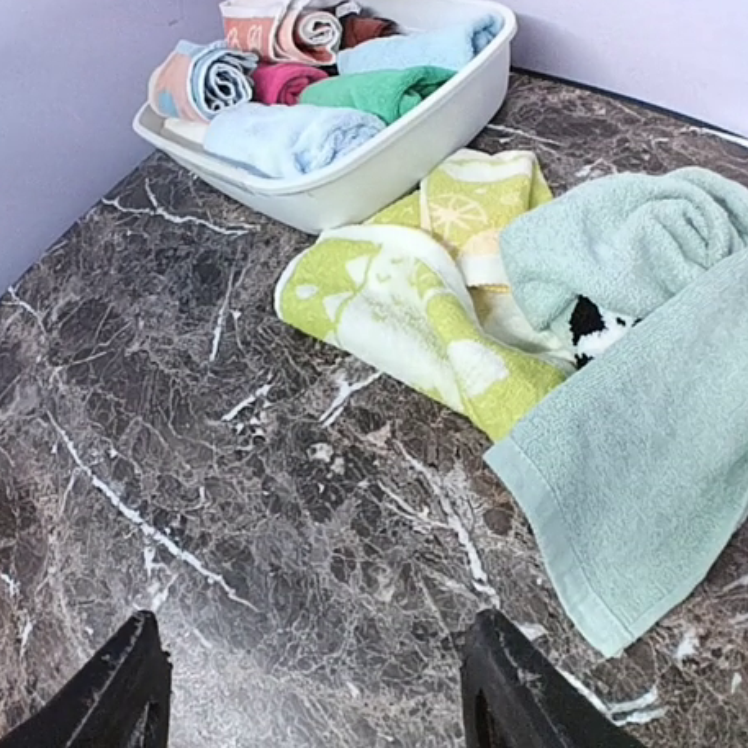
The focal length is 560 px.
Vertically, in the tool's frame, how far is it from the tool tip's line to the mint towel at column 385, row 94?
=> Go 3.8 in up.
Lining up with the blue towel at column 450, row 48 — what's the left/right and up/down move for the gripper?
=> Slide 4.0 in to the right and 5.4 in up.
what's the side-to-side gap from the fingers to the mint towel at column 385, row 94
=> Close to 1.9 in to the right.
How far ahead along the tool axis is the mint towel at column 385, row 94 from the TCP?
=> The mint towel at column 385, row 94: 13.5 in.
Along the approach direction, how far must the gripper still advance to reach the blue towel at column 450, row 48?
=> It's 14.7 in.
